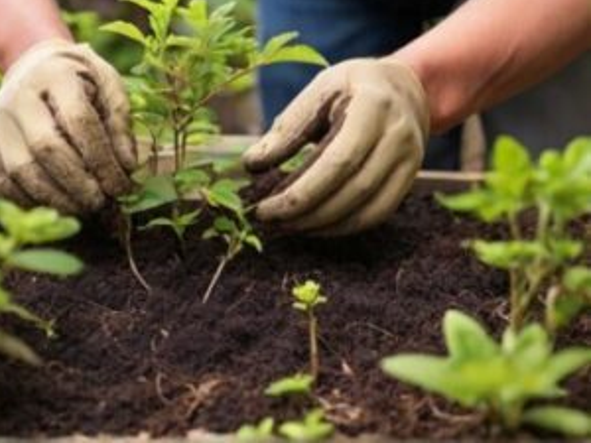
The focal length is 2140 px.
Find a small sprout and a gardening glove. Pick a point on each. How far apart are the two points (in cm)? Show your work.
Small sprout: at (186, 115), depth ≈ 159.5 cm
Gardening glove: at (345, 148), depth ≈ 157.8 cm
Gap across the image ≈ 12.0 cm
Depth gap = 159.5 − 157.8 = 1.7 cm
Distance = √(gap across the image² + depth gap²) = √(12.0² + 1.7²) = 12.1 cm
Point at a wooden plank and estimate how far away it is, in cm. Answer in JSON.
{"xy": [213, 154], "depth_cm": 181.2}
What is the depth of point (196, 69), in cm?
156.5
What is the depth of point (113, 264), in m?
1.601
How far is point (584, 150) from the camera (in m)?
1.295
